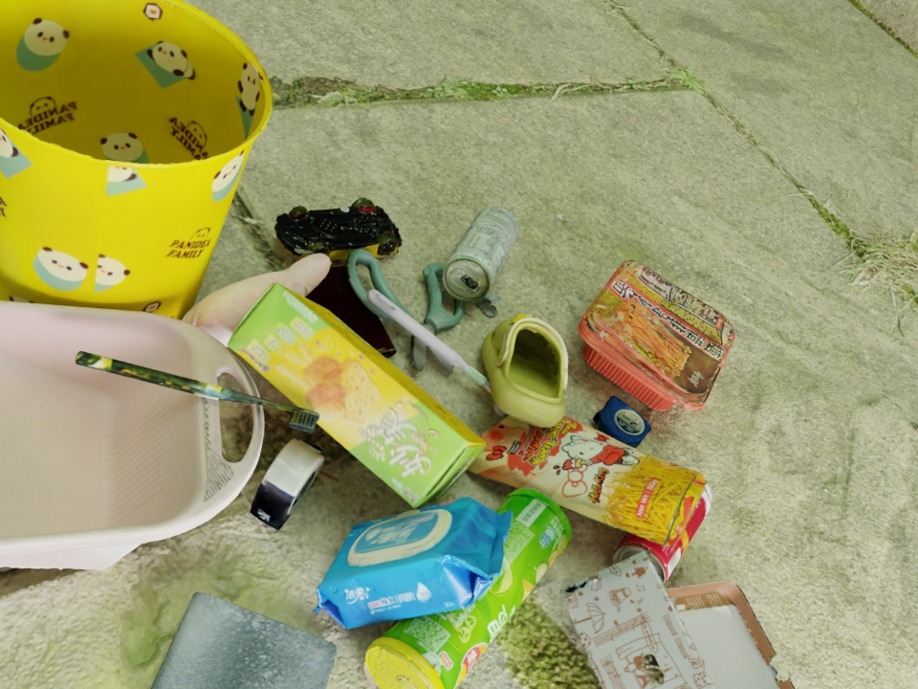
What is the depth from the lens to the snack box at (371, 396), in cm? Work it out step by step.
Opposite edges: (254, 306), (456, 481)
Real span across the view: about 23.2 cm
Span in the image = sqrt((456 - 254)^2 + (481 - 306)^2) = 267 px
Focal length: about 880 px
Depth = focal length * real span / span in the image = 880 * 23.2 / 267 = 76.5 cm
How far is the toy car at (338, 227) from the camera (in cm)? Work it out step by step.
Opposite edges: (278, 240), (395, 225)
Real span across the view: about 13.2 cm
Span in the image = sqrt((395 - 278)^2 + (240 - 225)^2) = 118 px
Depth = focal length * real span / span in the image = 880 * 13.2 / 118 = 98.4 cm
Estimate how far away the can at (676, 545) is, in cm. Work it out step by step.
Opposite edges: (707, 486), (657, 571)
Real span across the view: about 9.7 cm
Span in the image = sqrt((707 - 657)^2 + (571 - 486)^2) = 99 px
Depth = focal length * real span / span in the image = 880 * 9.7 / 99 = 86.2 cm
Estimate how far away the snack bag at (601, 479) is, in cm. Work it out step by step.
Opposite edges: (487, 431), (692, 511)
Real span across the view: about 21.0 cm
Span in the image = sqrt((692 - 487)^2 + (511 - 431)^2) = 220 px
Depth = focal length * real span / span in the image = 880 * 21.0 / 220 = 84.0 cm
